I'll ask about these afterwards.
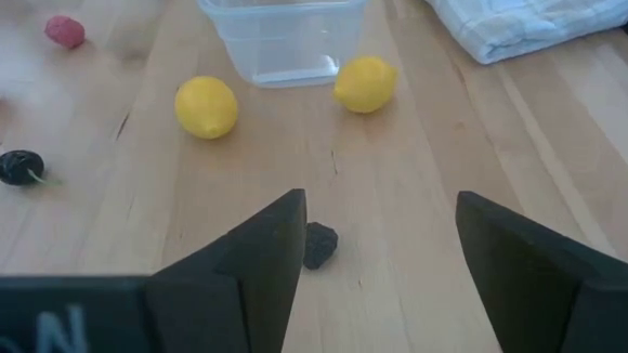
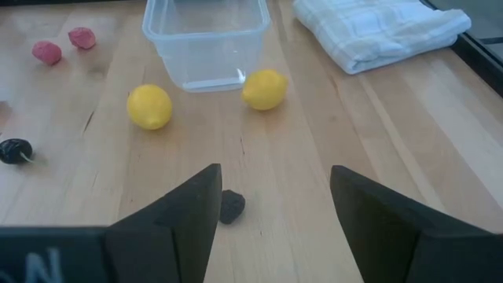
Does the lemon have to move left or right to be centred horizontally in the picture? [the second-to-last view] right
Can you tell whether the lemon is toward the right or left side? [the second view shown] left
